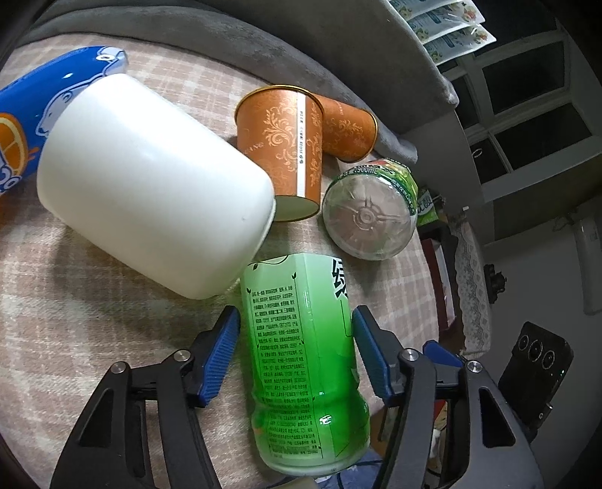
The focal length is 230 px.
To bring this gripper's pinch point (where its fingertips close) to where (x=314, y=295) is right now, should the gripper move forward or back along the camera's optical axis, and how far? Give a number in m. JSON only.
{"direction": "back", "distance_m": 0.027}

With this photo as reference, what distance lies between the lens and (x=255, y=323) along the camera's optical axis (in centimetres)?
10.4

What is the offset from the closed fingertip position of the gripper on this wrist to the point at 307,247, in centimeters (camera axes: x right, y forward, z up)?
(0.9, 6.4, 3.7)

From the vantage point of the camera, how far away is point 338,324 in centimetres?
10.5

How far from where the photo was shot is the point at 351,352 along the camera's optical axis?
10.6cm

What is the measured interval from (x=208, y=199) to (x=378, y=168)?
0.479 feet

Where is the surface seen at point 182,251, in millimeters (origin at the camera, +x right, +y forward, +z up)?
(-38, 71, 0)

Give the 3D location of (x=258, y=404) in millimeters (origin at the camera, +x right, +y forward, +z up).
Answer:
(-20, 98, -78)

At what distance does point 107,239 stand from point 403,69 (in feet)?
1.37

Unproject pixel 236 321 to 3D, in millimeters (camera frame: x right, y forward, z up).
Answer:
(-31, 111, -36)

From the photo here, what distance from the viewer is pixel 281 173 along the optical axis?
0.13 m

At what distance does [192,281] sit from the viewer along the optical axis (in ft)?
0.26

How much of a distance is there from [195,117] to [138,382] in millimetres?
186

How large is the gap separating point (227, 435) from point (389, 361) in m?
0.11

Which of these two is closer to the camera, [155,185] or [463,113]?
[155,185]

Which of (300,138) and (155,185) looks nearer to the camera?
(155,185)

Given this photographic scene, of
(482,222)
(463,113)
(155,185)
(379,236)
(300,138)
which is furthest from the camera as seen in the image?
(463,113)

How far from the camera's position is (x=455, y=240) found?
94.8 cm

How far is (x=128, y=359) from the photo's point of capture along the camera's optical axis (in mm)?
85

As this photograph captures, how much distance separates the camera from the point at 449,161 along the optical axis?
51.9 centimetres

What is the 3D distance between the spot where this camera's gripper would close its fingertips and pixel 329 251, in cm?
9.3

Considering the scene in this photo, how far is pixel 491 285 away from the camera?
0.96 metres

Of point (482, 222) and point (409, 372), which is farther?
point (482, 222)

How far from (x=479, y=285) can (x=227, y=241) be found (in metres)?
1.18

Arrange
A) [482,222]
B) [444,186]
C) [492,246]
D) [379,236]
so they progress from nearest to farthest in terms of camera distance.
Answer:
[379,236] → [444,186] → [482,222] → [492,246]

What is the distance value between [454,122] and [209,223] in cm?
55.7

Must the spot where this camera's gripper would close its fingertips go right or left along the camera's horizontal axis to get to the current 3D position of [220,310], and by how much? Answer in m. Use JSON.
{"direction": "left", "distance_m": 0.045}
